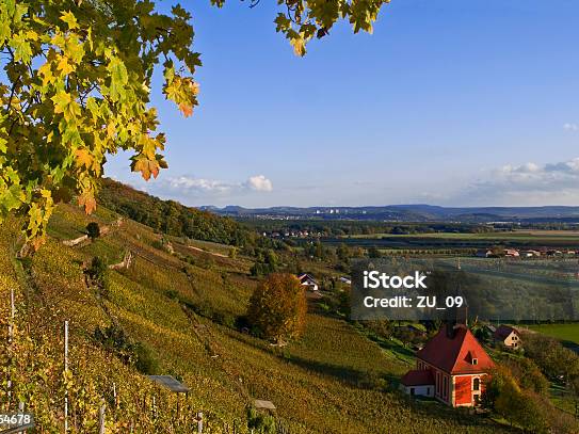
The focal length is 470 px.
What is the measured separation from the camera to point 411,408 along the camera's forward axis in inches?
1665

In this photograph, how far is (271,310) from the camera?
161 feet

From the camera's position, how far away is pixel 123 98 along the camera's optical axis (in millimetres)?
2910

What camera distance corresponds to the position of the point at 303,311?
170 ft

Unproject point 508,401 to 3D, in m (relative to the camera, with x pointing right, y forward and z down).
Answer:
(19.70, 42.10, 16.63)

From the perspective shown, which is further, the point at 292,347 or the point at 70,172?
the point at 292,347

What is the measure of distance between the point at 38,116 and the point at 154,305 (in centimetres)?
3769

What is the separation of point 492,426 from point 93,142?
47961 millimetres

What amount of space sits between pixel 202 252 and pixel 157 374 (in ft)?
192

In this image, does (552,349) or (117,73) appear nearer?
(117,73)

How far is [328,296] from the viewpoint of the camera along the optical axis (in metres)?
78.5

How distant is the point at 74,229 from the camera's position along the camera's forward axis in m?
41.5

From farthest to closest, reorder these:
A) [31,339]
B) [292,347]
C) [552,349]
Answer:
[552,349] → [292,347] → [31,339]

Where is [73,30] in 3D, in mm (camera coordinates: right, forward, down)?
(-1337, 2902, -1152)

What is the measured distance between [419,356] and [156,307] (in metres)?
33.5

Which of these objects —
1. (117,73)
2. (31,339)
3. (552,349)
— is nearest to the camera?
(117,73)

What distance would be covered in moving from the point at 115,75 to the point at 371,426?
35.4 m

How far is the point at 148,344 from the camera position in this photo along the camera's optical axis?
2522 cm

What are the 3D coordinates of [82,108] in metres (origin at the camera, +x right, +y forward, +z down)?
(-1.27, 2.87, -0.67)

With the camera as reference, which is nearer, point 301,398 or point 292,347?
point 301,398

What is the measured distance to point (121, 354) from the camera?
18491 mm

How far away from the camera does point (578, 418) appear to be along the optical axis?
48.0m

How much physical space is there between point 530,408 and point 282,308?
24.5 meters
